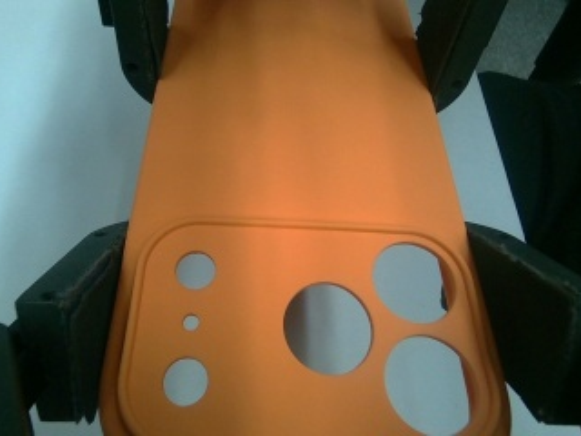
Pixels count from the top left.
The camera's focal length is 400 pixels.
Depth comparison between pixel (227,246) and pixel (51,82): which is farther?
Of pixel (227,246) and pixel (51,82), the more distant from the viewpoint is pixel (51,82).
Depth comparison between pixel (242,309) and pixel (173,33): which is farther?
Of pixel (242,309) and pixel (173,33), the more distant from the viewpoint is pixel (173,33).
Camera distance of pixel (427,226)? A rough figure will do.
The depth of pixel (427,226) is 0.08 m.
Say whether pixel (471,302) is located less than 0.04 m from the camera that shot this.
nope
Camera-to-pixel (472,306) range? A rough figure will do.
Pixel (472,306) has a depth from the camera of 0.08 m.
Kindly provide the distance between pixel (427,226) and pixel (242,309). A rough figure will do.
The actual distance between pixel (427,226) and pixel (242,309) is close to 0.04 m.
